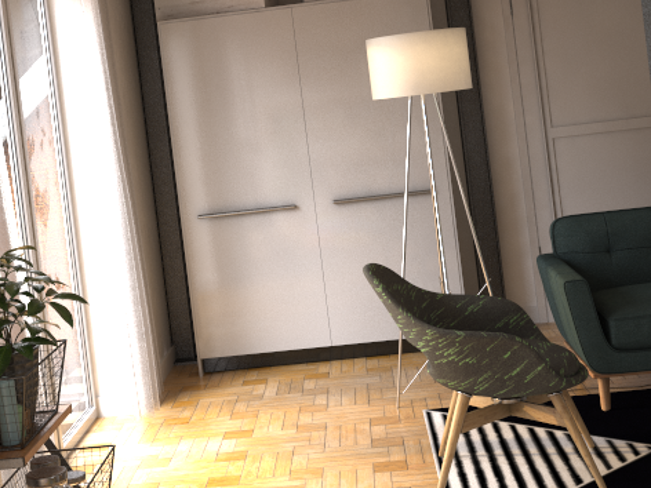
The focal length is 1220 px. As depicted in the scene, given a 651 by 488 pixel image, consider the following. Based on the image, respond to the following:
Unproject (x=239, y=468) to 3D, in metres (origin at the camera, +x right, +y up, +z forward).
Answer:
(-0.36, -0.92, 5.16)

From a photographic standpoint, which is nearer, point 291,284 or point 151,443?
point 151,443

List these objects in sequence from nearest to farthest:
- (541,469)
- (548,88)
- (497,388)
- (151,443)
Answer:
(497,388)
(541,469)
(151,443)
(548,88)

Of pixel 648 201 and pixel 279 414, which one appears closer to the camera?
pixel 279 414

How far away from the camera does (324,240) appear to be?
268 inches

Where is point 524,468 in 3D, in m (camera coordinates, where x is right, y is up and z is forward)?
(0.74, -0.83, 4.80)

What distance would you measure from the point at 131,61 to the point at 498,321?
3.03m

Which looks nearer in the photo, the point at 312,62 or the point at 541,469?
the point at 541,469

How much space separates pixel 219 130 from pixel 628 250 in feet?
7.43

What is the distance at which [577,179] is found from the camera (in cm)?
730

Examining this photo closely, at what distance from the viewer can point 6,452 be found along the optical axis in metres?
2.97

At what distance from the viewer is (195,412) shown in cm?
614

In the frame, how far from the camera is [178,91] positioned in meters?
6.72

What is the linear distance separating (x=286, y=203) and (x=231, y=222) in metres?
0.33

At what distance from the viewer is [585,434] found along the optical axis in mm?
4930

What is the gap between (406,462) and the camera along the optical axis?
16.4ft

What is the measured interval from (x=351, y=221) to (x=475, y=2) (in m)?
1.55

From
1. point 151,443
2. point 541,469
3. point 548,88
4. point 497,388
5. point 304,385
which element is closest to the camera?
point 497,388

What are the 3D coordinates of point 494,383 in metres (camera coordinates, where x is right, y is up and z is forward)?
(0.58, -0.48, 4.41)

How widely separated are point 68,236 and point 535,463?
253cm

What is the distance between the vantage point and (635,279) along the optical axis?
5876 millimetres

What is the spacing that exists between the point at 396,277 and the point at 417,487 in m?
0.78

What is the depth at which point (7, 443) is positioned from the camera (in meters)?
3.01
